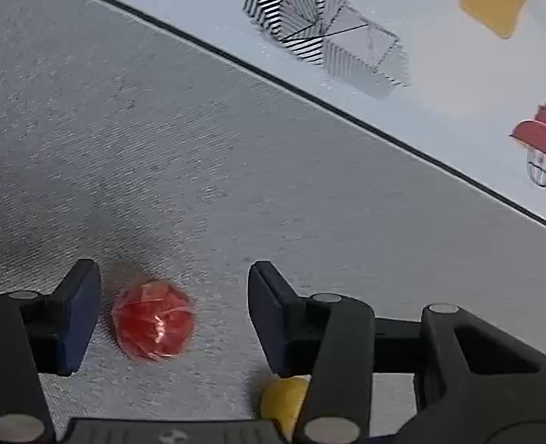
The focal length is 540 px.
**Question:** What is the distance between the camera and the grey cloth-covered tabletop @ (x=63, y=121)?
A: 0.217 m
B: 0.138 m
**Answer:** A

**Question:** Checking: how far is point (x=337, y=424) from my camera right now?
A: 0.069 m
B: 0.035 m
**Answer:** A

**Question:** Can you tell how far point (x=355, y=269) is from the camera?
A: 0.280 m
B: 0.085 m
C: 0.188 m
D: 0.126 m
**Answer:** A

